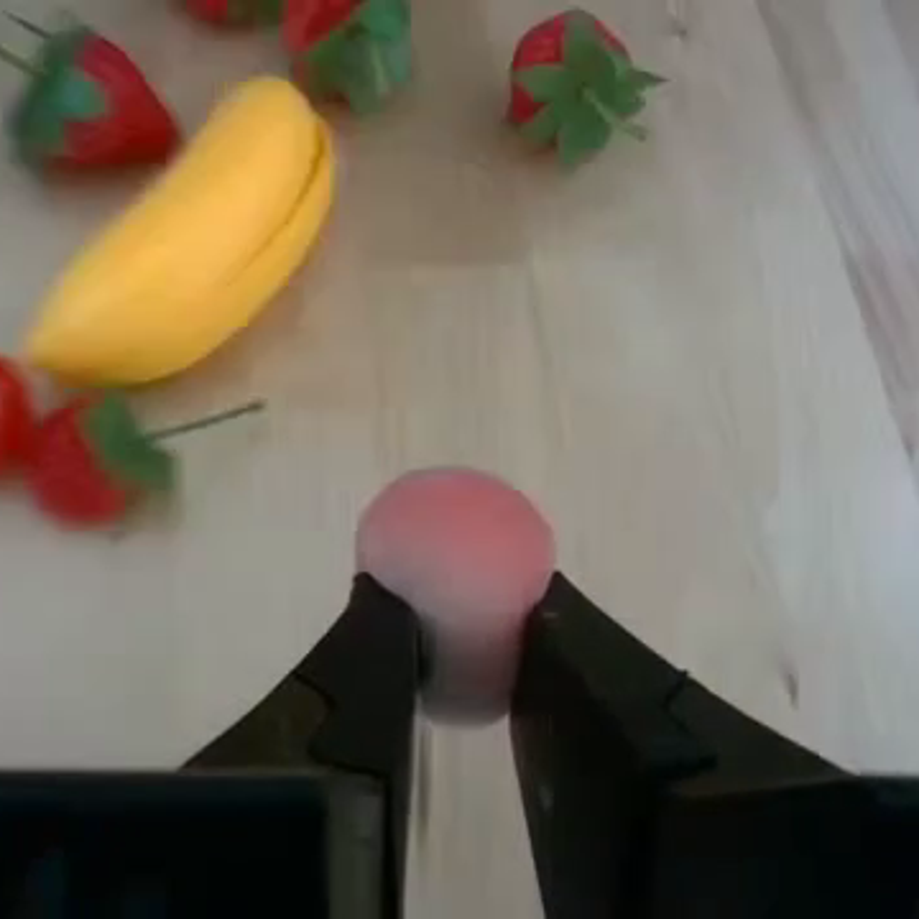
Could you tell me the width of the yellow banana?

34 millimetres

How long is the yellow banana in actual size?

82 millimetres

Which object, the yellow banana or the pink ball at (458, 550), has more distance to the camera?

the yellow banana

